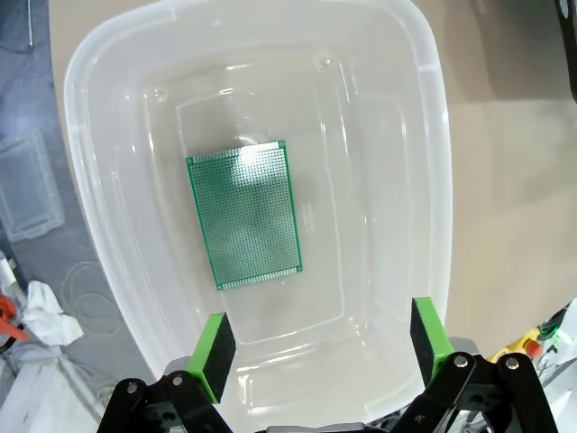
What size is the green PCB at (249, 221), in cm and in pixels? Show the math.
Physical span: about 12.0 cm
Edge pixels: (235, 149), (261, 281)
Apparent span = sqrt((261 - 235)^2 + (281 - 149)^2) = 135 px
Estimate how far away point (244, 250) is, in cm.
28.2
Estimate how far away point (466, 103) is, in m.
0.292
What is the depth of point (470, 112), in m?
0.296
